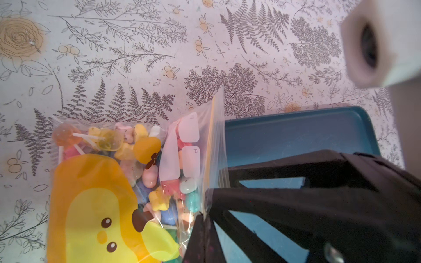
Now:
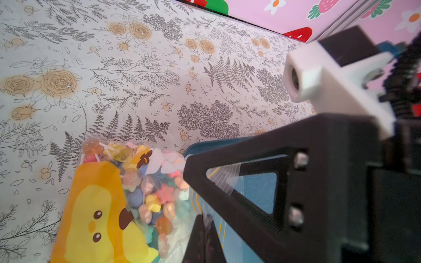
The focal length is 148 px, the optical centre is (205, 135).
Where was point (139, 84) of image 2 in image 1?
[131, 40]
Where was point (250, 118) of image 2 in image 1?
[279, 88]
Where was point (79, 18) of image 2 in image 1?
out of view
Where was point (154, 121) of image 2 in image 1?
[154, 93]
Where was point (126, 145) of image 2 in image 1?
[115, 127]
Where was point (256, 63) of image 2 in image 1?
[291, 9]
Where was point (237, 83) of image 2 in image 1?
[264, 39]
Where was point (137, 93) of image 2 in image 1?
[129, 53]
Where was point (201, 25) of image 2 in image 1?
out of view
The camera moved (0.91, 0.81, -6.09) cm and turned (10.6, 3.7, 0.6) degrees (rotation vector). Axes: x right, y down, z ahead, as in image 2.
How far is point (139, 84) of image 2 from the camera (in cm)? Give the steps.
Match in image 1: (131, 40)
Lens distortion: small, but non-square pixels can throw off triangulation
Estimated depth: about 25.7 cm
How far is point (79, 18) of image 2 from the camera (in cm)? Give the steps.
Match in image 1: out of view, so can't triangulate
Estimated depth: about 25.5 cm
